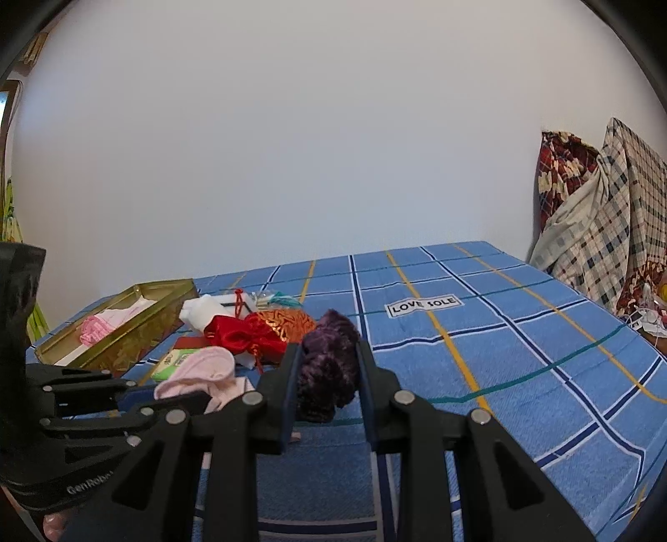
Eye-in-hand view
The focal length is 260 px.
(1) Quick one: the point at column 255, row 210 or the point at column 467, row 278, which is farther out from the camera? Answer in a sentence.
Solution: The point at column 255, row 210 sits farther back.
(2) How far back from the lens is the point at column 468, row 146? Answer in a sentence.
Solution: The depth is 45.4cm.
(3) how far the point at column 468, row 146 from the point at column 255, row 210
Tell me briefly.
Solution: Looks like 50.4cm.
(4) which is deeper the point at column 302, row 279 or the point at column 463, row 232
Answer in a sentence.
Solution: The point at column 463, row 232 is the farther one.
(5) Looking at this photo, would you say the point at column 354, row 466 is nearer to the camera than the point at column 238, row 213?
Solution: Yep.
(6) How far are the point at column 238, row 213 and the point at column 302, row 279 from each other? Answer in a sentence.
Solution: My estimate is 21.9cm.
